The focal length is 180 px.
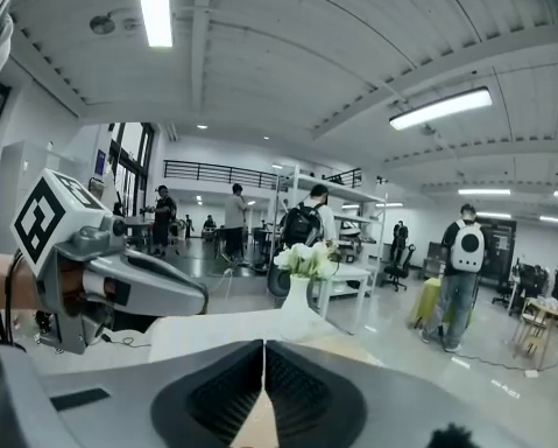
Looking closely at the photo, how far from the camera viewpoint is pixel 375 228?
3.54 meters

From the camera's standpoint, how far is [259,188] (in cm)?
500.8

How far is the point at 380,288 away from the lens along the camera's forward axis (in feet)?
11.92

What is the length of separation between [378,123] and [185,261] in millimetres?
4222

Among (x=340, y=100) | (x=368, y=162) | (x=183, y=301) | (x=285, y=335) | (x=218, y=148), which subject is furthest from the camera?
(x=218, y=148)

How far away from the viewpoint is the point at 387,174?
3740 millimetres

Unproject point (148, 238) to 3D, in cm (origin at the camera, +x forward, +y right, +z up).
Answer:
(326.4, -285.9, -23.5)

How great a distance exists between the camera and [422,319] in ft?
5.86

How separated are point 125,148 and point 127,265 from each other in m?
5.43

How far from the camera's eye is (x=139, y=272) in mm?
114

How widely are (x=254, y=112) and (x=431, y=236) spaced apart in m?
5.60

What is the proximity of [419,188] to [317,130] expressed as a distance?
3473mm

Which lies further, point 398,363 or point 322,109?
point 322,109

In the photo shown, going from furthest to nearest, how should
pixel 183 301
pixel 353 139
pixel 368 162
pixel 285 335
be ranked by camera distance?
pixel 368 162, pixel 353 139, pixel 285 335, pixel 183 301

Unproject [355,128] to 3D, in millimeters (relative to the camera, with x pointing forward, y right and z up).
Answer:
(2675, 1259, 1590)

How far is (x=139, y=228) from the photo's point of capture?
298.4cm

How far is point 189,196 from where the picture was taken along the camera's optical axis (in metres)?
4.88

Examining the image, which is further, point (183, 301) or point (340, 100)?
point (340, 100)

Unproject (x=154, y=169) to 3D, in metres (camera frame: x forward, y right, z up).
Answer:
(4.747, -3.855, 1.831)

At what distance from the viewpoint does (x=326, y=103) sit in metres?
2.24

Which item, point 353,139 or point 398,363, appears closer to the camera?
point 398,363

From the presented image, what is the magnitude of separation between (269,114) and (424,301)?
3.49m

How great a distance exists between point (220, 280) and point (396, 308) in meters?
3.10
